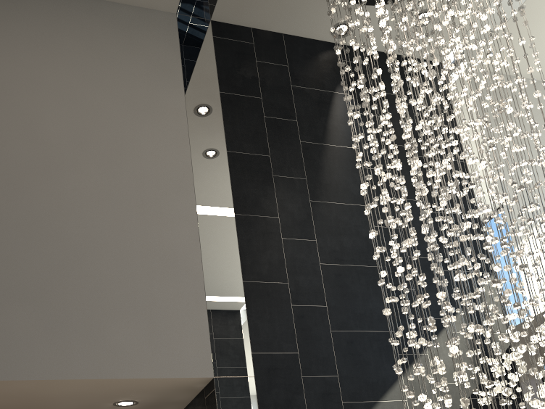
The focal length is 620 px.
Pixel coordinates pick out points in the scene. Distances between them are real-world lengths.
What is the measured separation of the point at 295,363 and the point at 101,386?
138 cm

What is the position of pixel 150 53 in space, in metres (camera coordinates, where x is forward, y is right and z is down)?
(5.40, -0.98, -1.15)

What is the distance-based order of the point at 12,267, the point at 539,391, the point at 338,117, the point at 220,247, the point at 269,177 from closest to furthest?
the point at 539,391, the point at 12,267, the point at 220,247, the point at 269,177, the point at 338,117

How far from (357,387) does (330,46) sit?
320 centimetres

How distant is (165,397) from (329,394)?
121cm

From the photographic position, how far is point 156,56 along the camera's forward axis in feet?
17.8

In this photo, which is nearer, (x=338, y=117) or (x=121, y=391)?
(x=121, y=391)

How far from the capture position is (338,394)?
4.40 metres

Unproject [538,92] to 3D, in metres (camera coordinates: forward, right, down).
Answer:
(4.02, 1.54, -0.61)

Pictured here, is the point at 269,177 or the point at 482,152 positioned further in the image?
the point at 269,177

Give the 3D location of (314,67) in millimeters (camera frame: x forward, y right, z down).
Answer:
(6019, 361, -1144)

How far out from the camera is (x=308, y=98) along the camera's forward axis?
19.0 feet

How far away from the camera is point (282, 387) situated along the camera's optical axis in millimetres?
4266

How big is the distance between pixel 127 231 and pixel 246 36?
7.37 ft

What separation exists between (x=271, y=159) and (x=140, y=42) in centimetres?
138

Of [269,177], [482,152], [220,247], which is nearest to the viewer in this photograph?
[482,152]

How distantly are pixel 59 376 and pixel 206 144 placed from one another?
2.20 meters

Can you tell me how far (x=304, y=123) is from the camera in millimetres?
5637

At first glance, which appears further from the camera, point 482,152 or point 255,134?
point 255,134

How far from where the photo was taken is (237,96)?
18.1 feet

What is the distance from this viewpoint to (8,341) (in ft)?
12.3

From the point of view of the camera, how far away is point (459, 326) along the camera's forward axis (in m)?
5.13

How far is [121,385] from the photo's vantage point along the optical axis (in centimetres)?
401
